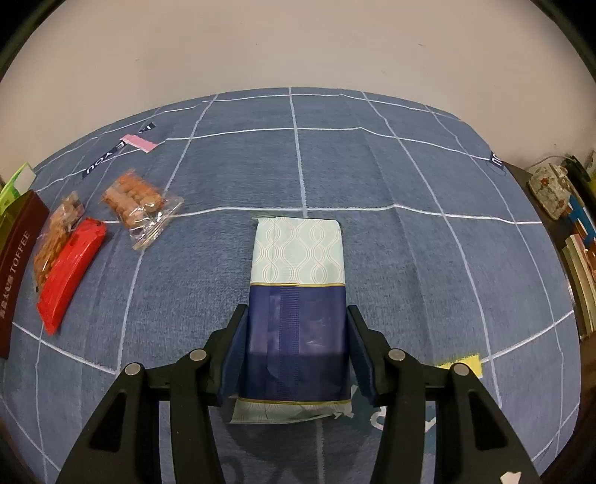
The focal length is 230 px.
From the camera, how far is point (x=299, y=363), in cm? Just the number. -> 9.7
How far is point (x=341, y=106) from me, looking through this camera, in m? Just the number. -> 0.274
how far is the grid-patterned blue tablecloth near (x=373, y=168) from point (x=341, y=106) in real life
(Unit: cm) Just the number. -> 14.9
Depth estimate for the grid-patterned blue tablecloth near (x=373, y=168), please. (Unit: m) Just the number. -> 0.199
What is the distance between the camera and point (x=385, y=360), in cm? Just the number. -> 7.2
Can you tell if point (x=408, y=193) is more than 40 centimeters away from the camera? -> no
